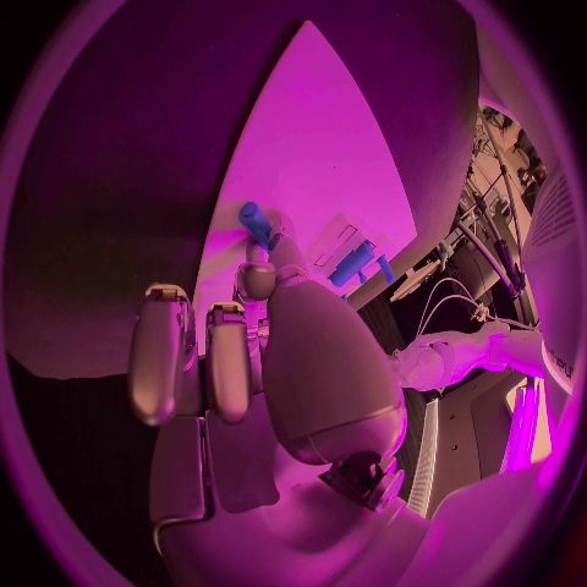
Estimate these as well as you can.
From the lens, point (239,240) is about five inches away.
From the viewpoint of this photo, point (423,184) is six inches away.
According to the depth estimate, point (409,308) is eighty-six inches from the camera.
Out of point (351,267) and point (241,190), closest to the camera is point (241,190).
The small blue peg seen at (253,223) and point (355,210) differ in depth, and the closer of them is the small blue peg seen at (253,223).
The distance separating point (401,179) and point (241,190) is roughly six inches.
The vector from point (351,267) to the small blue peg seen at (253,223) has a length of five inches.
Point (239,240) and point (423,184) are nine inches apart.
